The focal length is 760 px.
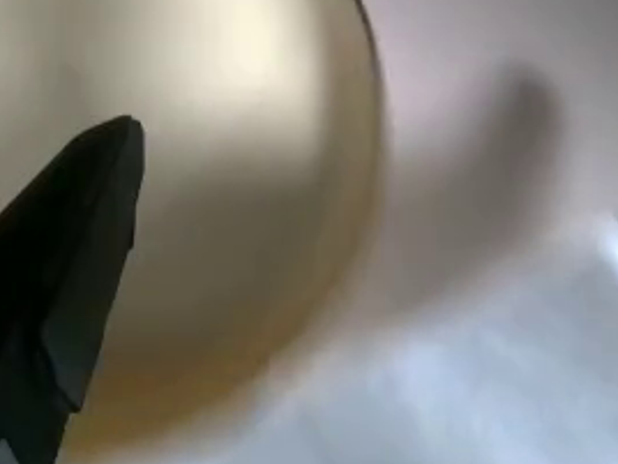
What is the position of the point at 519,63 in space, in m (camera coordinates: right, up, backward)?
(0.056, 0.044, -0.195)

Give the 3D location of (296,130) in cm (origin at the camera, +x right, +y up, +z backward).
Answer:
(-0.3, 2.8, -20.8)

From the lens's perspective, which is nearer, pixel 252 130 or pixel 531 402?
pixel 252 130

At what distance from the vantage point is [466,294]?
196 millimetres

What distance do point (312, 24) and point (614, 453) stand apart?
45.9 centimetres

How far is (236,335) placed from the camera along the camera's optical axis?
0.205 meters

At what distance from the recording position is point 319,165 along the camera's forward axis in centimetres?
20.6

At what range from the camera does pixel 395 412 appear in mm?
580

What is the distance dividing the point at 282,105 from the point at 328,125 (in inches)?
0.56

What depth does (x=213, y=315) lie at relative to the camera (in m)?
0.208

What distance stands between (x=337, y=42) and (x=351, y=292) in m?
0.067

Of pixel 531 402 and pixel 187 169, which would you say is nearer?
pixel 187 169

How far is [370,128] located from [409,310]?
0.162 feet

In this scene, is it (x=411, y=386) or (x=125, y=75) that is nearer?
(x=125, y=75)

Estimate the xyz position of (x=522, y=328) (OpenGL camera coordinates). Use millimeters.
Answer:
(159, -72, -564)

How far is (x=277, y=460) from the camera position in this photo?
59.5 centimetres

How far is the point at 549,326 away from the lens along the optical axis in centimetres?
56.0

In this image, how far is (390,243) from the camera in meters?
0.203

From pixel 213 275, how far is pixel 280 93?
0.053m

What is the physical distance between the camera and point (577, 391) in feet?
1.817

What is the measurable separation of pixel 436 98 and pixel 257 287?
0.070m
